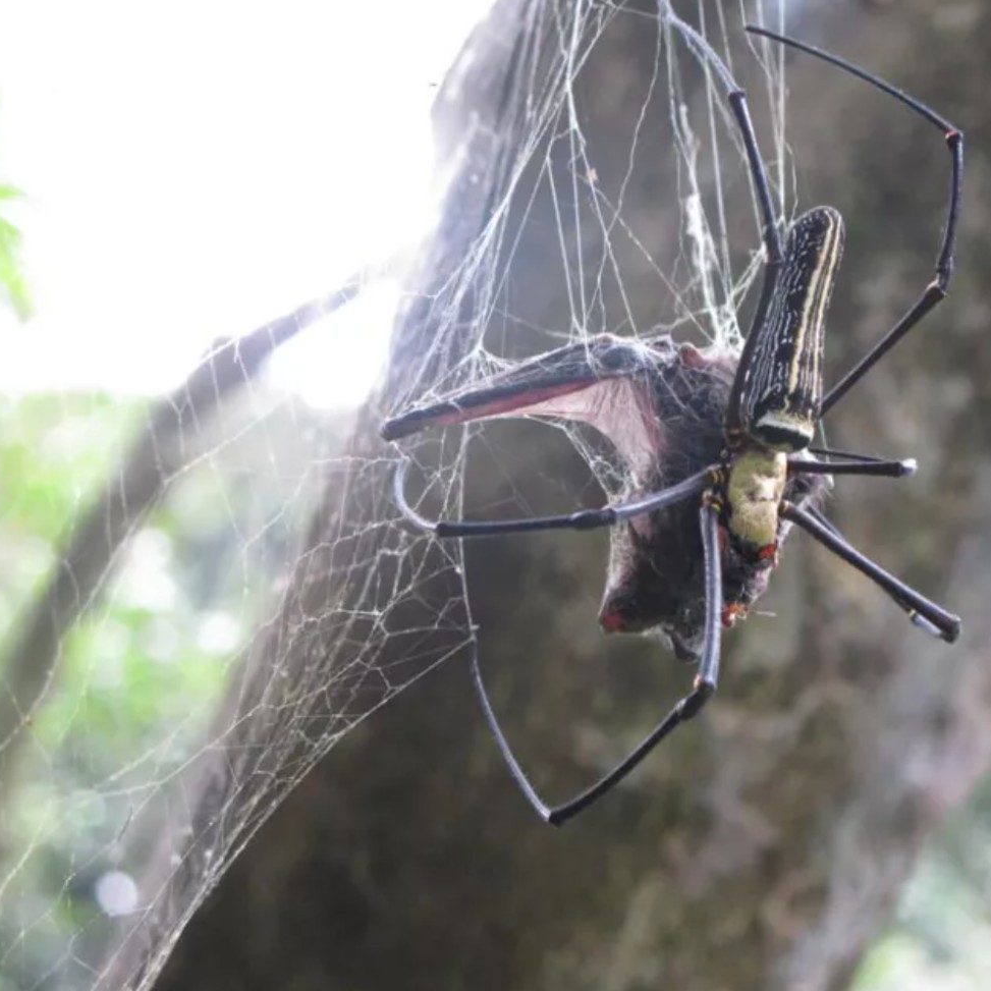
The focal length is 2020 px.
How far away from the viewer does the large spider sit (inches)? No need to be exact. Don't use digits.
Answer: thirteen inches
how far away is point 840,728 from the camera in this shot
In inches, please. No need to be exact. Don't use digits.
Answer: seventeen inches
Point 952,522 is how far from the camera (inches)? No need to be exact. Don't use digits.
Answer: seventeen inches
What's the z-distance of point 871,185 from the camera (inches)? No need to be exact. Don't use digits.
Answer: seventeen inches
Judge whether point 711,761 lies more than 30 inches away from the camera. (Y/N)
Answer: N
